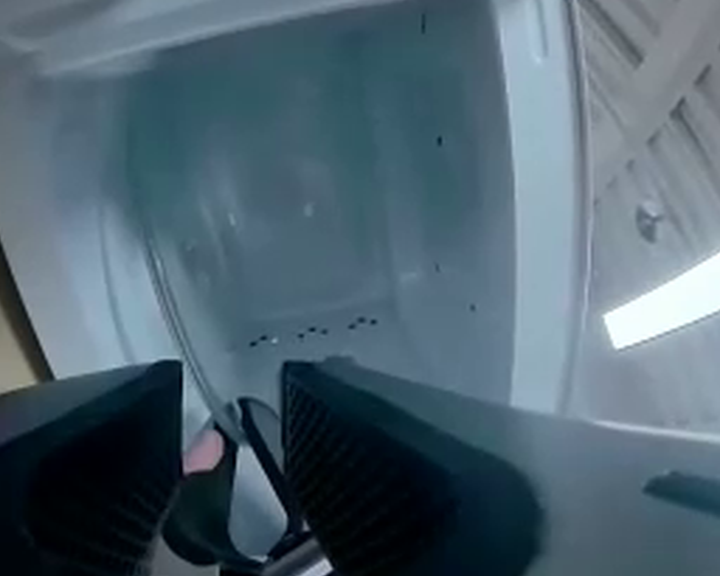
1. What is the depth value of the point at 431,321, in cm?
Somewhere near 38.4 cm.
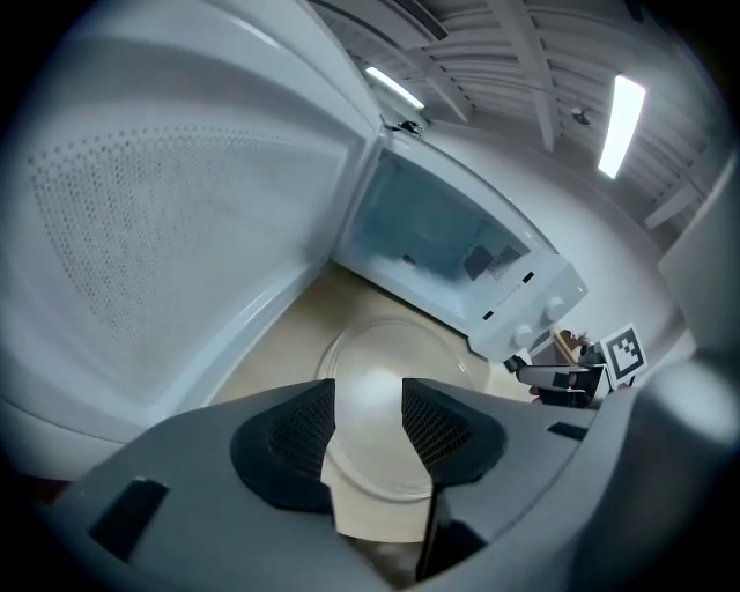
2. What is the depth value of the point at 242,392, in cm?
Somewhere near 13.2 cm.
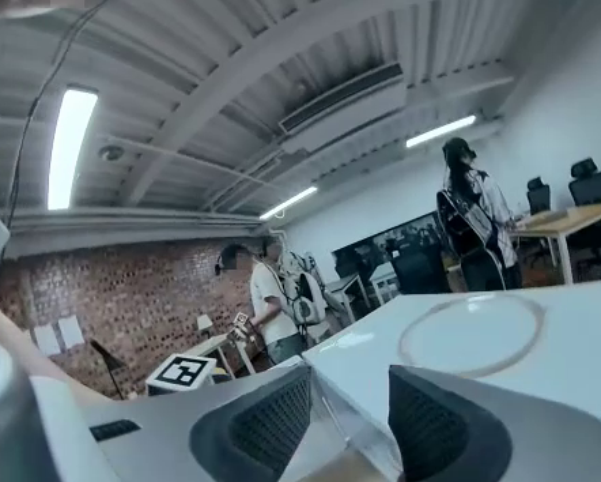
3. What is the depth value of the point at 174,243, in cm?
Somewhere near 335.5 cm.
